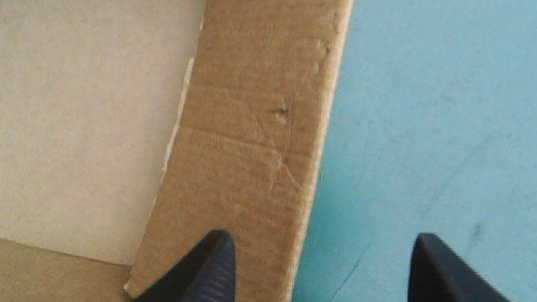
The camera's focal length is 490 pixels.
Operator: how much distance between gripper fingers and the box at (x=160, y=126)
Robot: Something like 17.7 cm.
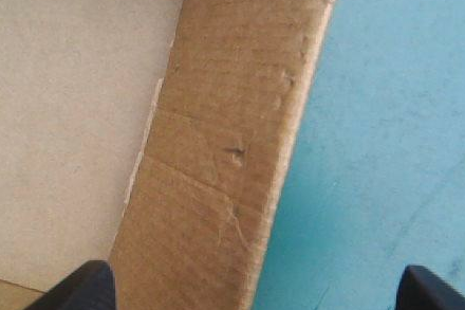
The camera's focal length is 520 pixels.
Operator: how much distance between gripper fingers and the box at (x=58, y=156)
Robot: Something like 17.2 cm.
